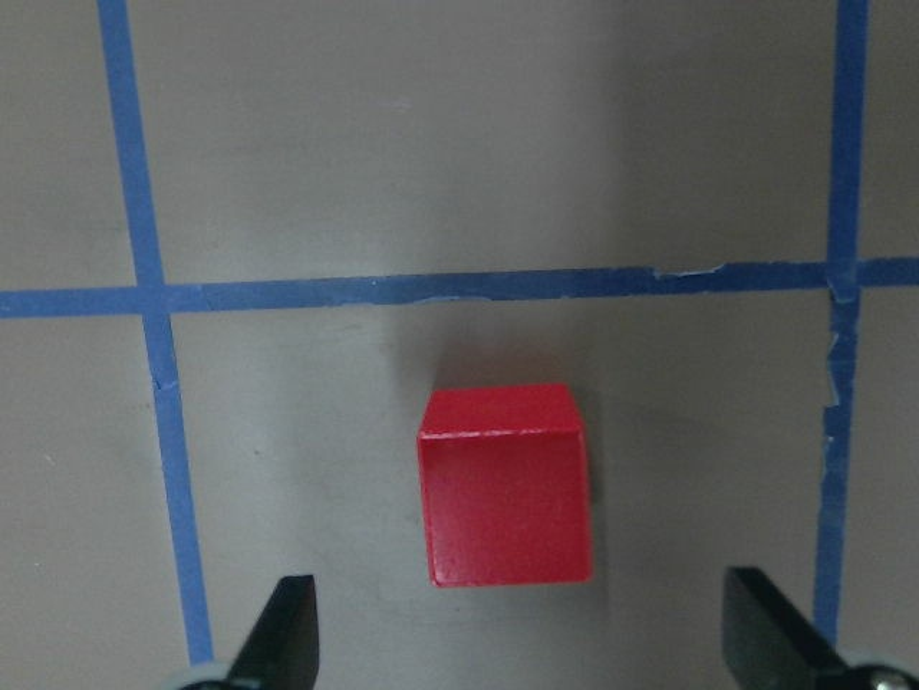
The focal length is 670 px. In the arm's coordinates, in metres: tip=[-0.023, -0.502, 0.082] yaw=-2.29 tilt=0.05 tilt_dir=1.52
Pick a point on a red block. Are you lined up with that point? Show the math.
Red block: at (503, 453)
Going straight down, the gripper lands at: (512, 531)
Offset right in the image ≈ -0.002 m
Offset up in the image ≈ 0.024 m
Image right, in the arm's axes = (cos(yaw), sin(yaw)) = (cos(-2.29), sin(-2.29)) = (-0.659, -0.752)
Image up, in the arm's axes = (-sin(yaw), cos(yaw)) = (0.752, -0.659)
Move = offset right × image right + offset up × image up = -0.002 × (-0.659, -0.752) + 0.024 × (0.752, -0.659) = (0.019, -0.014) m
Goal = tip + move = (-0.023, -0.502) + (0.019, -0.014) = (-0.004, -0.516) m
Distance to move = √(0.019² + (-0.014)²) = 0.024 m
Lined up (within 0.02 m)? 0.024 ≥ 0.02, so no
